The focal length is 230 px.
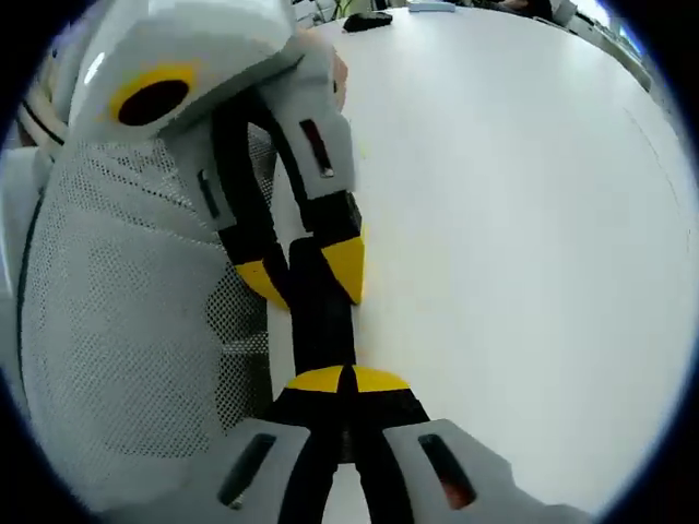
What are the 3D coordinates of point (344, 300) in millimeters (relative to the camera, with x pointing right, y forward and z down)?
(-2, 140, 24)

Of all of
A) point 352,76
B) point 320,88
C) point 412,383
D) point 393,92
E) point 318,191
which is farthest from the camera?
point 352,76

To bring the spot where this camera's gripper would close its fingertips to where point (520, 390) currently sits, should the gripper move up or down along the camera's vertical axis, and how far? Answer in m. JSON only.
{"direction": "down", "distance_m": 0.025}

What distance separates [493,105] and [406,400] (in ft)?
0.819

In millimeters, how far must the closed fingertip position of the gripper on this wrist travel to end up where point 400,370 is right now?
23

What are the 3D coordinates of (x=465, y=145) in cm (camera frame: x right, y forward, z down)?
(9.5, 15.0, -9.3)

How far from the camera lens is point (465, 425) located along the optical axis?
0.102 meters

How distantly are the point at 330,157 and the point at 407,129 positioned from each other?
0.126m

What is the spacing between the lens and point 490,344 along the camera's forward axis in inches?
4.42

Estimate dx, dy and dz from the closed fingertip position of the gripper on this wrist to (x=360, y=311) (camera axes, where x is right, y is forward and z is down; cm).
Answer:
(-0.3, 1.6, -2.4)

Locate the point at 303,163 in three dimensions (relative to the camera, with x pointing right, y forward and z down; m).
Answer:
(-0.019, 0.089, -0.041)

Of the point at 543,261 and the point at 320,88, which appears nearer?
the point at 320,88

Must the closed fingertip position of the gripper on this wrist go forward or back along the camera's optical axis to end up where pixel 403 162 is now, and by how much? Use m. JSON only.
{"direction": "forward", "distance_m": 0.035}

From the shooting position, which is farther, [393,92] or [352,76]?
[352,76]

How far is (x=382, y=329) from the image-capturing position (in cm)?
13.6

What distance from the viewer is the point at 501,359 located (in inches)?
4.21

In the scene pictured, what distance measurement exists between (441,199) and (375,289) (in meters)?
0.078

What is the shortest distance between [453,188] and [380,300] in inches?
3.71

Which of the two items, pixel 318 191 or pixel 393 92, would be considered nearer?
pixel 318 191

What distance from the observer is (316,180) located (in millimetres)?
93

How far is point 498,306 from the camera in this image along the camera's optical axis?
0.383ft

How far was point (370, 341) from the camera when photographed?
0.449 feet

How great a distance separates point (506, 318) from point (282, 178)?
210 millimetres

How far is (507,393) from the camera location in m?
0.099

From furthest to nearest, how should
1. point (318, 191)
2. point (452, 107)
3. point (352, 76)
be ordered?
point (352, 76)
point (452, 107)
point (318, 191)

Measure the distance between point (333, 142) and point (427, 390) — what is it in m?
0.141

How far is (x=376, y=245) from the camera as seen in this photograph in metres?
0.152
